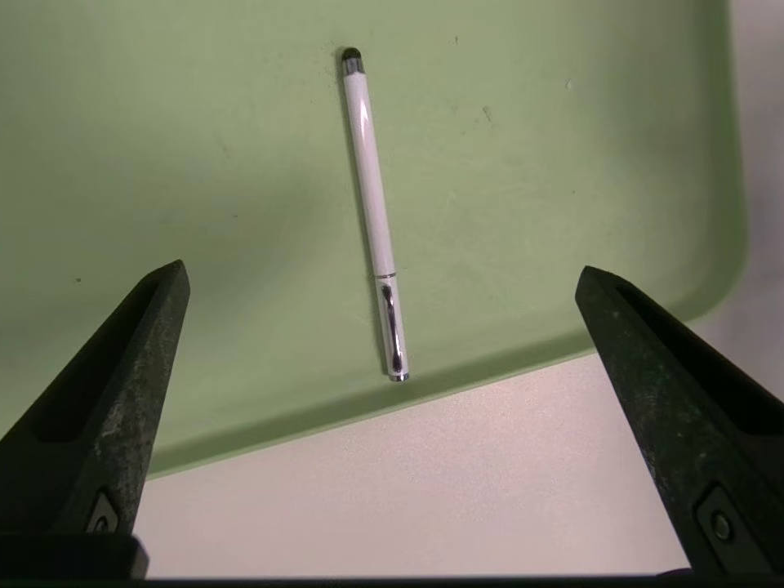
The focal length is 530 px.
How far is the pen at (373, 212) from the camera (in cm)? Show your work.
Real size ≈ 14.0 cm
Edges: (348, 48), (399, 381)
Size in pixels = sqrt((399 - 348)^2 + (381 - 48)^2) = 337 px
Distance from the camera = focal length * real size / size in pixels = 530 * 14.0 / 337 = 22.0 cm
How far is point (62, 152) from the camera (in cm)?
20.5
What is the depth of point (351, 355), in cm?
23.4
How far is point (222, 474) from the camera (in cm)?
23.7
